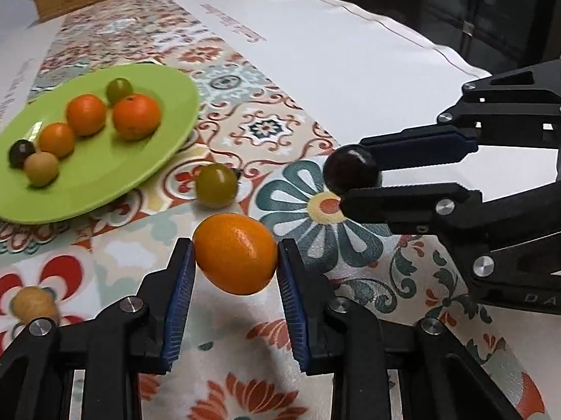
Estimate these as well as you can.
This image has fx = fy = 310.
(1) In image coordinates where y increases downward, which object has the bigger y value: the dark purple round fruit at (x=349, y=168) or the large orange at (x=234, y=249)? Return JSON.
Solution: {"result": "the large orange"}
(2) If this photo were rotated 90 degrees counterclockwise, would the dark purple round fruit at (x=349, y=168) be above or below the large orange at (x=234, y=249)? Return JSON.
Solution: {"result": "above"}
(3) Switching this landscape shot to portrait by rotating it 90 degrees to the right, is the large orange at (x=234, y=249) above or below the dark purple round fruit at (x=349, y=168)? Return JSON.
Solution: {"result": "above"}
